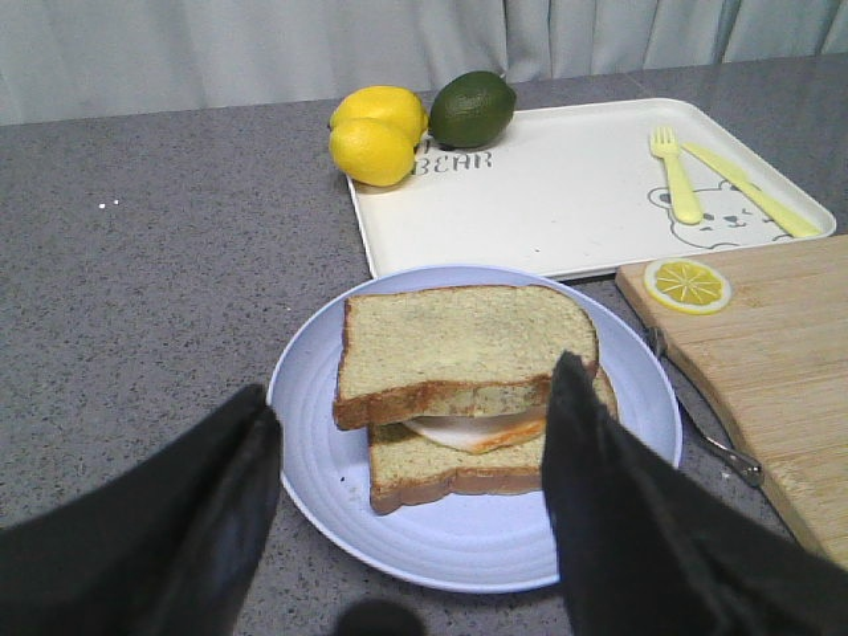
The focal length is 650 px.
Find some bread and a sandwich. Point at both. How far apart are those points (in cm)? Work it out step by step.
Bread: at (472, 350), depth ≈ 34.0 cm
Sandwich: at (445, 367), depth ≈ 32.8 cm
Offset in the image plane ≈ 1.6 cm
Depth offset = 34.0 − 32.8 = 1.2 cm
Distance = √(offset in the image plane² + depth offset²) = √(1.6² + 1.2²) = 2.0 cm
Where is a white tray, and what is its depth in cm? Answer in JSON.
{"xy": [561, 202], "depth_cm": 56.2}
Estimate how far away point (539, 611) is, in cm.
30.1
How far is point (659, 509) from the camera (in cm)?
7.9
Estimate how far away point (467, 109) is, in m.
0.595
